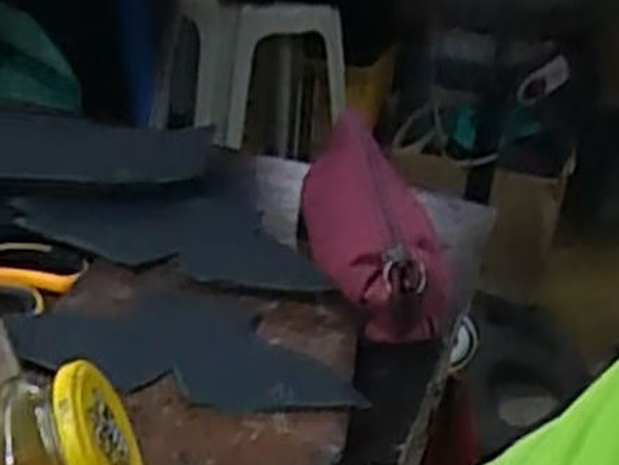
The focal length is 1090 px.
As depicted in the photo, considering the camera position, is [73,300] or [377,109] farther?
[377,109]

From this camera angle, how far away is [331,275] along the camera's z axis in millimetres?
636

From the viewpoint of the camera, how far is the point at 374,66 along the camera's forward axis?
1964 millimetres

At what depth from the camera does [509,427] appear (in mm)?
1652

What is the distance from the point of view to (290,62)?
1.721 metres

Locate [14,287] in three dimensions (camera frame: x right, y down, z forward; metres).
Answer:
(-0.176, 0.033, 0.663)

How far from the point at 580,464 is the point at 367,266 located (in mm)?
357

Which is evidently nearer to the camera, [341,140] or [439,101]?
[341,140]

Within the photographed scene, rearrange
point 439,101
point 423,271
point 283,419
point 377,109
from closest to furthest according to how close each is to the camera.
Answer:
1. point 283,419
2. point 423,271
3. point 439,101
4. point 377,109

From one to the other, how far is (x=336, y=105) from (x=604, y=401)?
167.9 centimetres

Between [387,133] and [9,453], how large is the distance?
1.685 metres

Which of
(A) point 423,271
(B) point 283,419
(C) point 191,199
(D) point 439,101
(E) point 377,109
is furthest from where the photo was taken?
(E) point 377,109

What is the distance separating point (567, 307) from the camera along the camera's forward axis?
1813mm

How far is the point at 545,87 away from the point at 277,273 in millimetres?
874

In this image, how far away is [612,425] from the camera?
0.900ft

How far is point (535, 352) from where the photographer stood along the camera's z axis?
1752 mm

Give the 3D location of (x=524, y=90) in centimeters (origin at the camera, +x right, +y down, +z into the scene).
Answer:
(28.2, -18.6, 141.4)

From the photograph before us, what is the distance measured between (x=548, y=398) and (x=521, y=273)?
0.214m

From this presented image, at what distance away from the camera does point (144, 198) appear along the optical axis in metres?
0.727

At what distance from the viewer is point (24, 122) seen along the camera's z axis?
2.637ft

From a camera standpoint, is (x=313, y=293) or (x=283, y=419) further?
(x=313, y=293)

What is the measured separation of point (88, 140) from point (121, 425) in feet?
1.201

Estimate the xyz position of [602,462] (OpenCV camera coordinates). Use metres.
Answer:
(0.074, 0.058, 0.270)
